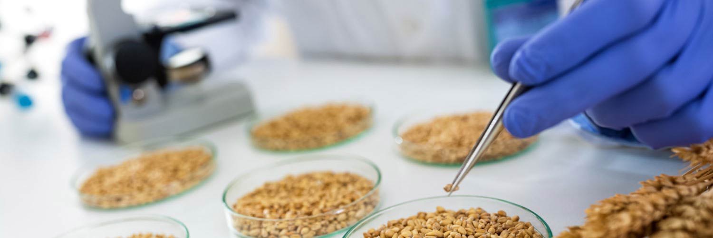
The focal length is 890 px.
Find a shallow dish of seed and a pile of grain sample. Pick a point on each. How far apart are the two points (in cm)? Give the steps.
Shallow dish of seed: at (144, 173), depth ≈ 60.3 cm
Pile of grain sample: at (456, 140), depth ≈ 56.4 cm
Offset in the image plane ≈ 20.8 cm
Depth offset = 60.3 − 56.4 = 3.9 cm
Total distance = √(offset in the image plane² + depth offset²) = √(20.8² + 3.9²) = 21.2 cm
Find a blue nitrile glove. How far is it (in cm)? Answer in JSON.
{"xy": [91, 90], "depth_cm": 71.4}
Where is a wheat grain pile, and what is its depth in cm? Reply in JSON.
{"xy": [312, 127], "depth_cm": 64.6}
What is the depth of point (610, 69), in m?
0.475
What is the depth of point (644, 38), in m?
0.476
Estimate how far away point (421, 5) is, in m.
0.787
